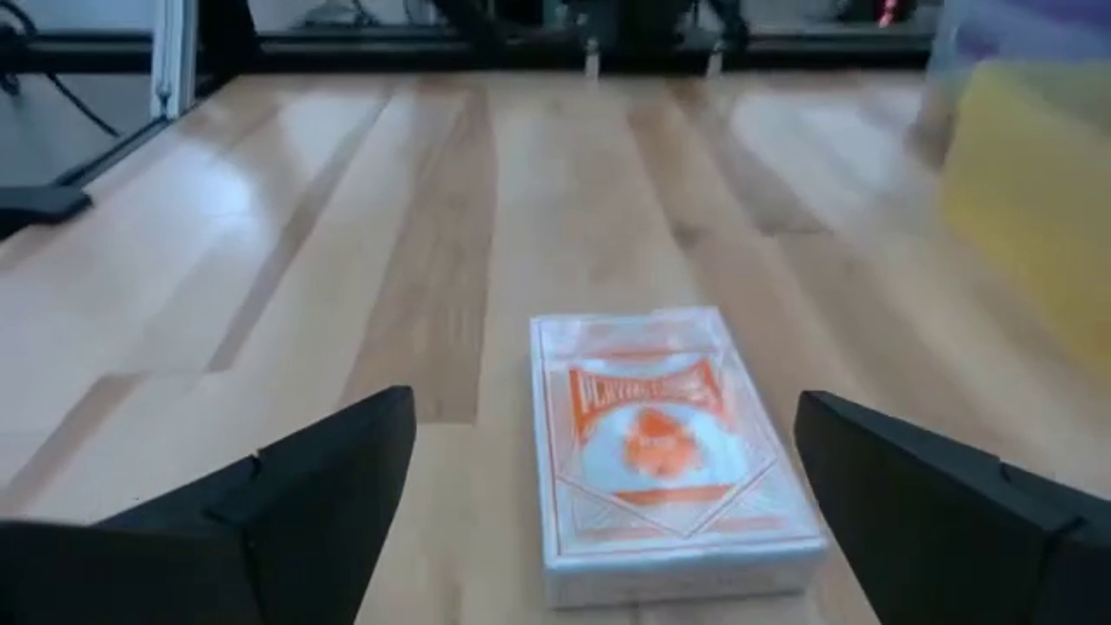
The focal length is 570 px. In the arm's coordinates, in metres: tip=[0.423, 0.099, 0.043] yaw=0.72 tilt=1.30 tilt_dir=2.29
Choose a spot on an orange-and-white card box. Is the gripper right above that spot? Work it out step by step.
Orange-and-white card box: pixel (677, 514)
Going straight down, the gripper lands at: (603, 530)
Gap right in the picture ≈ 0.019 m
Gap up in the picture ≈ 0.005 m
Picture right, in the arm's axes = (cos(yaw), sin(yaw)) = (cos(0.72), sin(0.72)) = (0.752, 0.659)
Picture up, in the arm's axes = (-sin(yaw), cos(yaw)) = (-0.659, 0.752)
Move = gap right × picture right + gap up × picture up = 0.019 × (0.752, 0.659) + 0.005 × (-0.659, 0.752) = (0.011, 0.016) m
New position = tip + move = (0.423, 0.099) + (0.011, 0.016) = (0.434, 0.115) m
Distance to move = √(0.011² + 0.016²) = 0.019 m
Lined up (within 0.02 m)? 0.019 < 0.02, so yes
